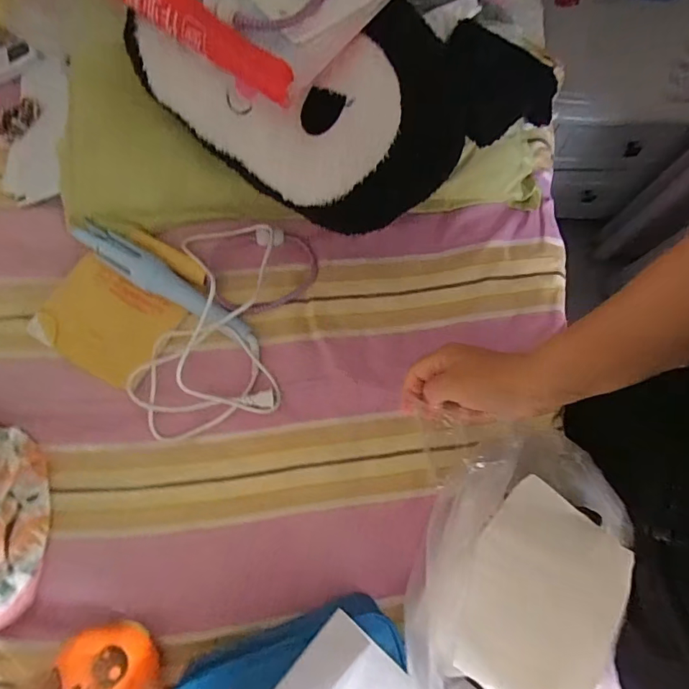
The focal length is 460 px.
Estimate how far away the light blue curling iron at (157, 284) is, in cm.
67.6
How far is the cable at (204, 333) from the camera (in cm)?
66.6
